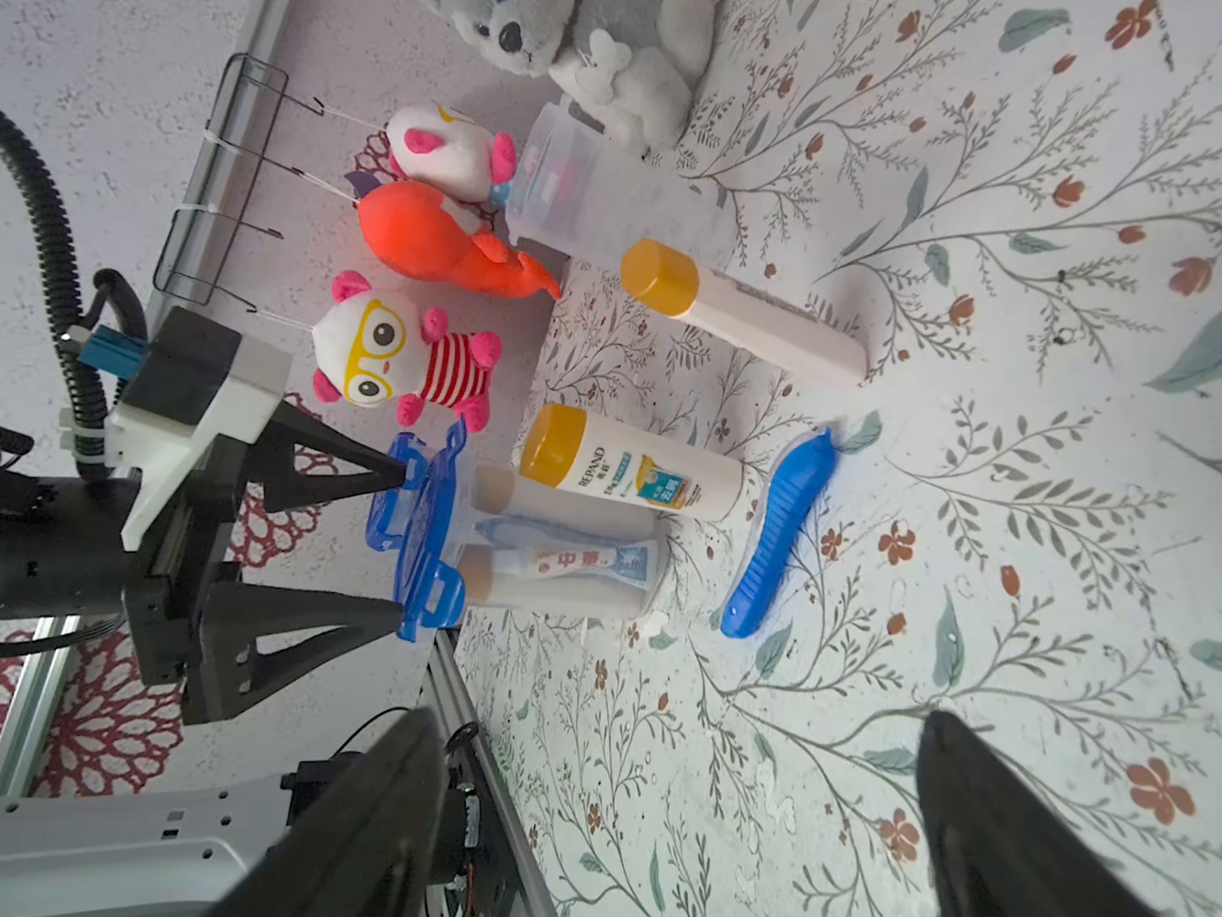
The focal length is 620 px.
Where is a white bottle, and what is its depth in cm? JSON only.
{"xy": [690, 293], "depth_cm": 24.1}
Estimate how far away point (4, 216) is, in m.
0.58
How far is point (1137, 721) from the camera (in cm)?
17.3
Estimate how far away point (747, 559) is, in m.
0.33
